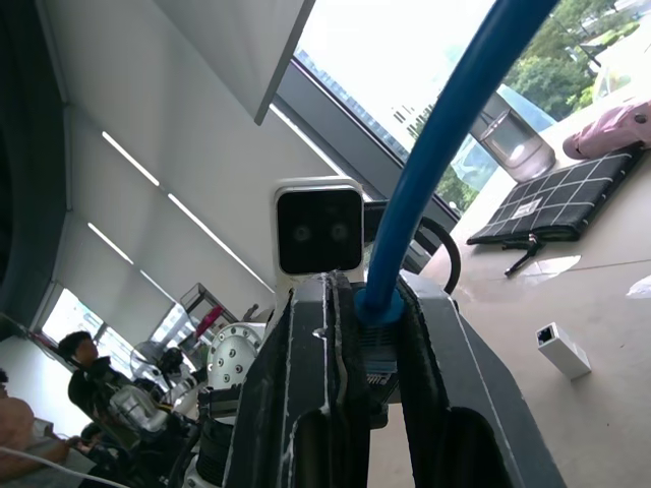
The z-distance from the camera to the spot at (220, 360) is thirty-five centimetres.
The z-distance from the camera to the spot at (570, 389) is twenty-eight centimetres.
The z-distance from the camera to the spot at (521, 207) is fifty-four centimetres.
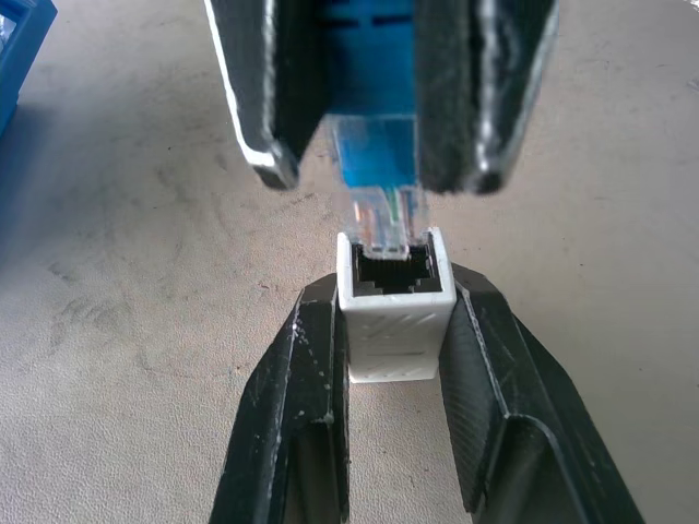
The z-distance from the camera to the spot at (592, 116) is thirteen centimetres.
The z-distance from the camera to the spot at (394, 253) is eight centimetres.
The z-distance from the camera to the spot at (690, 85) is fourteen centimetres.
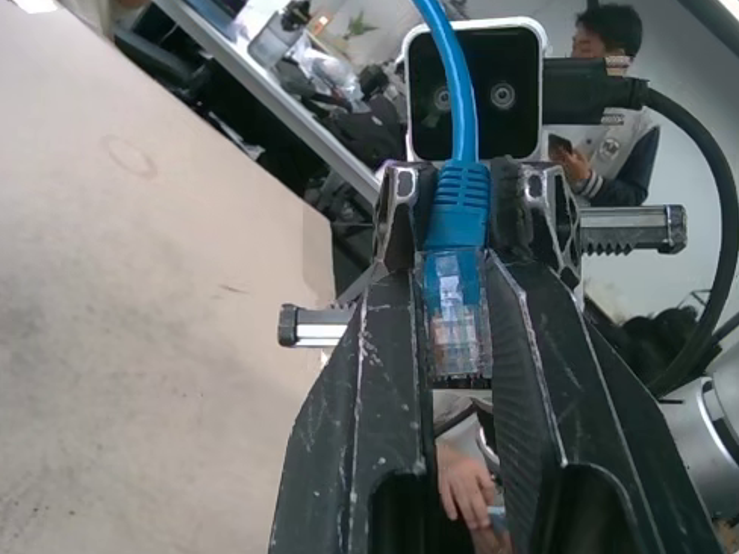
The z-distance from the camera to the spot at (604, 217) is fifteen centimetres.
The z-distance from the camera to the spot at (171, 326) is thirty-five centimetres.
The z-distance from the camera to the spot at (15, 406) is twenty-four centimetres.
